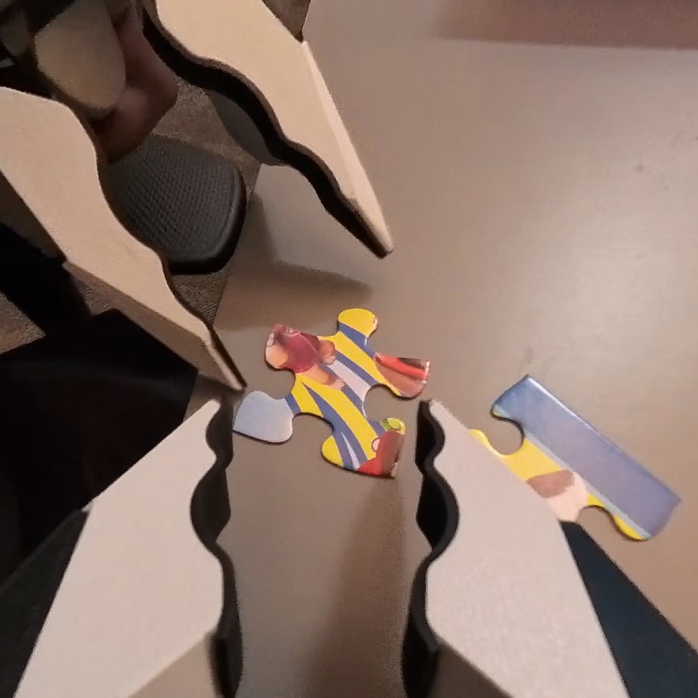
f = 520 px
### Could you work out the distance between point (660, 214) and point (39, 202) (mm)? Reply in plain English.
Point (660, 214) and point (39, 202) are 205 millimeters apart.

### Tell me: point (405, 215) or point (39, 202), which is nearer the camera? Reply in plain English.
Between point (405, 215) and point (39, 202), the one more in the foreground is point (39, 202).

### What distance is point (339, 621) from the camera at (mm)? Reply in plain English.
The picture puts point (339, 621) at a depth of 145 millimeters.

